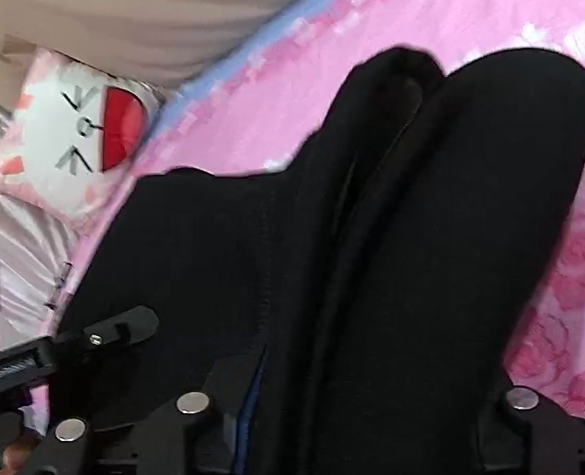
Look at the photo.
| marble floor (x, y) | not visible |
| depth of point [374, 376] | 3.6 in |
